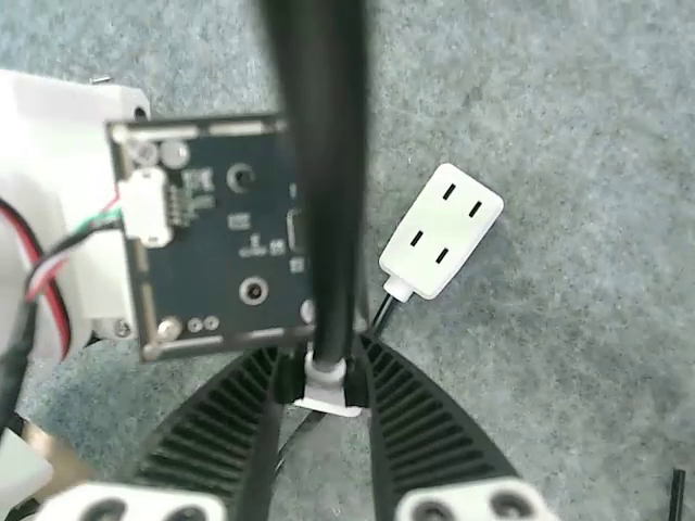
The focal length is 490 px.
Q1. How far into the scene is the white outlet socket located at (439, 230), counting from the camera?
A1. 19.3cm or so.

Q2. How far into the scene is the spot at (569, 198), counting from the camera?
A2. 21.1cm or so.

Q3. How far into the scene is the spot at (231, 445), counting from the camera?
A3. 8.6cm or so.

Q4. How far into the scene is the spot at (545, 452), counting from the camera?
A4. 20.6cm or so.

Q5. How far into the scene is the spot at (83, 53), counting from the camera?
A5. 22.8cm or so.

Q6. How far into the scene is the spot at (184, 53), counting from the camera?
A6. 22.5cm or so.

